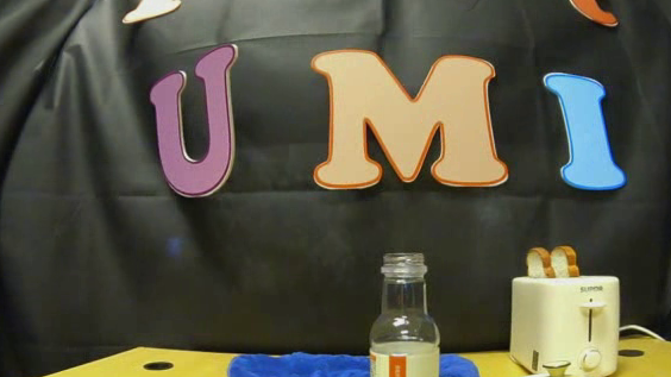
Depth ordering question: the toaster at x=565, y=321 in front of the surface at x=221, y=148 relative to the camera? Yes
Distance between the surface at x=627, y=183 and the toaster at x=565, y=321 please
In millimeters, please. The distance is about 432 mm.
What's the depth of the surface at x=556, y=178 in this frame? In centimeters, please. Roughly 64.2 cm.
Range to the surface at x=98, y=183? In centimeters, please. The depth is 71.0 cm.
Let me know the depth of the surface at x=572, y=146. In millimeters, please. 652 mm.
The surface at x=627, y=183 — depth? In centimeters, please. The surface at x=627, y=183 sits about 62.4 cm away.
